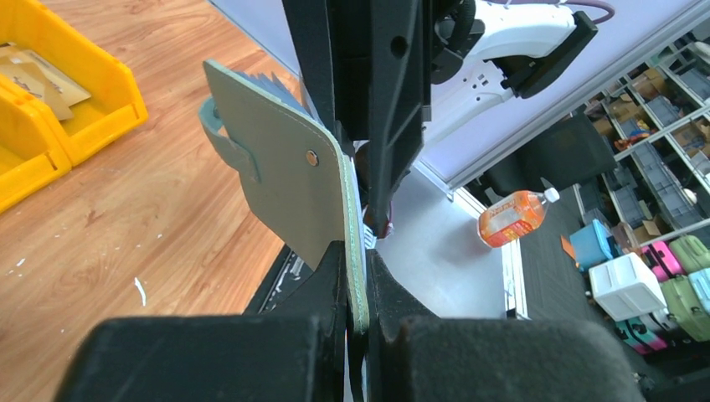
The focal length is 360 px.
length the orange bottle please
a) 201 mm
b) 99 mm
a
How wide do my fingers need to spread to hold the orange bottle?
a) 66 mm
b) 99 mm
b
